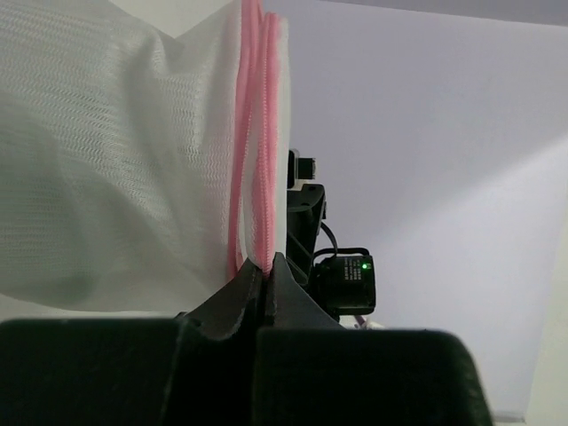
Please tell me the depth of point (353, 234) as seen from the camera. (in mm) Format: JSON

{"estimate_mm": 766}

From the camera's point of view, is point (207, 322) or point (267, 148) farther away? Format: JSON

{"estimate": "point (267, 148)"}

Range to point (453, 59)? (in mm) Format: JSON

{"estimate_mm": 695}

What's the z-distance of point (333, 88) from the camera? (in mm) Format: JSON

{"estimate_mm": 711}

